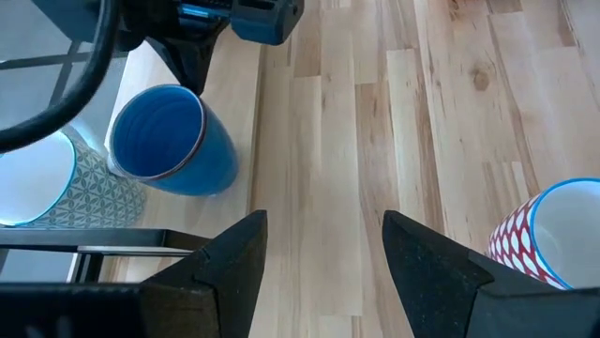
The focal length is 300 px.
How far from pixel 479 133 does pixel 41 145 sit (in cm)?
44.5

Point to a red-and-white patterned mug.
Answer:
(544,238)

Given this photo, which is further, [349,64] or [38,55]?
[38,55]

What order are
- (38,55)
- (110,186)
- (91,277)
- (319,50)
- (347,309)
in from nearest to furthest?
(110,186), (347,309), (91,277), (319,50), (38,55)

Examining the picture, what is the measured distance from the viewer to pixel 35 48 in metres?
1.80

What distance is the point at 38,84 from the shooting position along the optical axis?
1689 mm

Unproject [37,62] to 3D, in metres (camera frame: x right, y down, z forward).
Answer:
(-1.548, -0.638, 1.756)

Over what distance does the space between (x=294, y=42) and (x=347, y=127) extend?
0.529 feet

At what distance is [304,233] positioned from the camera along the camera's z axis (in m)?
0.34

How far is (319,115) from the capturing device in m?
0.39

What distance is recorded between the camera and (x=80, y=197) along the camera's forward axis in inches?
9.97

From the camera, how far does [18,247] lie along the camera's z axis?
0.661 ft

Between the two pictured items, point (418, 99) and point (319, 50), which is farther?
point (319, 50)

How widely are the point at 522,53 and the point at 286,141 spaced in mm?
313

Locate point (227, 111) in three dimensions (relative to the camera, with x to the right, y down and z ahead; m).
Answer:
(-0.090, -0.073, 0.365)

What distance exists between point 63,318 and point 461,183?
36.0 centimetres

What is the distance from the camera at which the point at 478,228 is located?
12.34 inches

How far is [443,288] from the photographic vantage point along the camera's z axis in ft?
0.23
